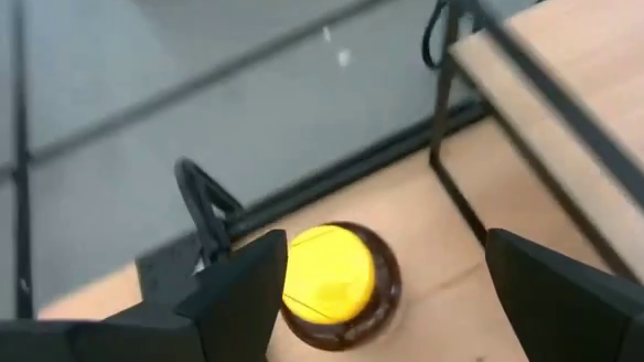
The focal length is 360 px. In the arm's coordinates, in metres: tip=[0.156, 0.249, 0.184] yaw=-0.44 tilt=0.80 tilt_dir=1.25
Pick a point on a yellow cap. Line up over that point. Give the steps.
Yellow cap: pixel (330, 283)
Where the gripper would land: (396, 292)
Gap right in the image ≈ -0.029 m
Gap up in the image ≈ 0.000 m
Image right, in the arm's axes = (cos(yaw), sin(yaw)) = (cos(-0.44), sin(-0.44)) = (0.905, -0.426)
Image up, in the arm's axes = (-sin(yaw), cos(yaw)) = (0.426, 0.905)
Move = gap right × image right + gap up × image up = -0.029 × (0.905, -0.426) + 0.000 × (0.426, 0.905) = (-0.026, 0.012) m
Goal = tip + move = (0.156, 0.249) + (-0.026, 0.012) = (0.130, 0.261) m
Distance to move = √((-0.026)² + 0.012²) = 0.029 m
Lined up to begin with (within 0.02 m)? 0.029 ≥ 0.02, so no
